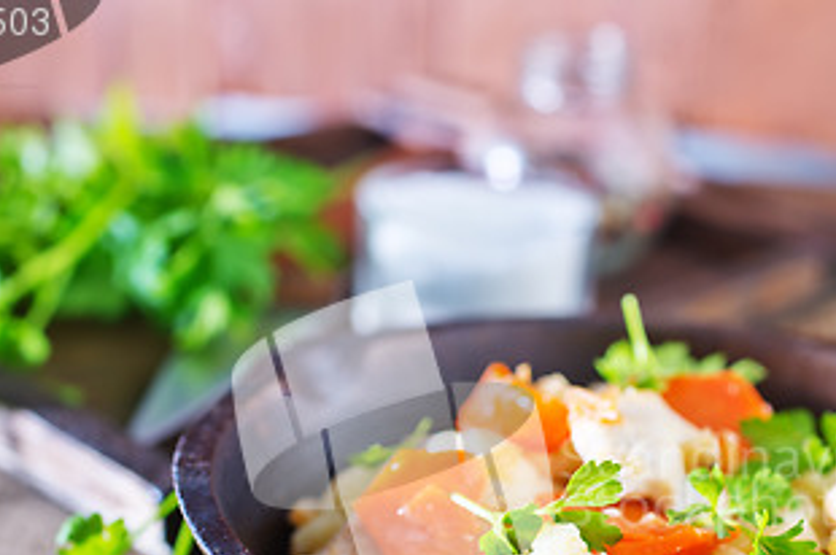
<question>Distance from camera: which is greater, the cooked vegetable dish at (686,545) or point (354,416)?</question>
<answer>point (354,416)</answer>
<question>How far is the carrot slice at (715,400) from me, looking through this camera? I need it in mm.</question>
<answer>411</answer>
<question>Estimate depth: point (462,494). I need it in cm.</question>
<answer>37.3</answer>
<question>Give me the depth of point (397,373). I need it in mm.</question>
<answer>434</answer>
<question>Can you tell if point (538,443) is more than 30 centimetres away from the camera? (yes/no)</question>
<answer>yes</answer>
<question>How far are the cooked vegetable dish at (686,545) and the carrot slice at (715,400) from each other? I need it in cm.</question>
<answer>5.2</answer>
